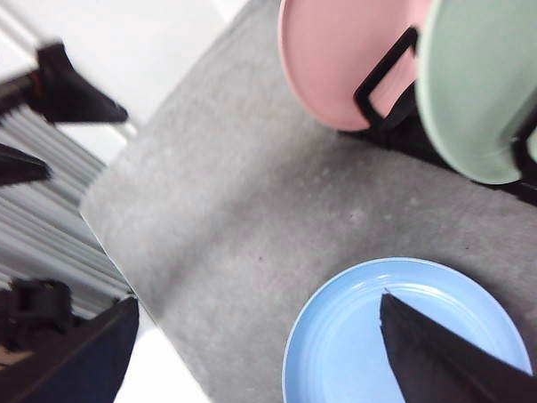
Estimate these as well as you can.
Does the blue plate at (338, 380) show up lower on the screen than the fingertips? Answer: Yes.
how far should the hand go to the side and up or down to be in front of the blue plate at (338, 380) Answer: 0.071 meters right and 0.201 meters down to line up with the blue plate at (338, 380).
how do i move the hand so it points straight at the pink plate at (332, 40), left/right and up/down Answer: Move 0.083 meters right and 0.089 meters up to align with the pink plate at (332, 40).
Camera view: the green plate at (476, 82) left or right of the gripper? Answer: I'm going with right.
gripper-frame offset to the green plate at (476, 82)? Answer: Measured from the fingertips in the gripper frame, the green plate at (476, 82) lies 0.180 meters right, 0.052 meters up and 0.247 meters forward.
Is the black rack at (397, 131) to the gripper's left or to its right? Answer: Right.
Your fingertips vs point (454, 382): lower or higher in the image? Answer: The fingertips are higher in the image.
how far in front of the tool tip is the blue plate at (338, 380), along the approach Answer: Approx. 0.180 meters.
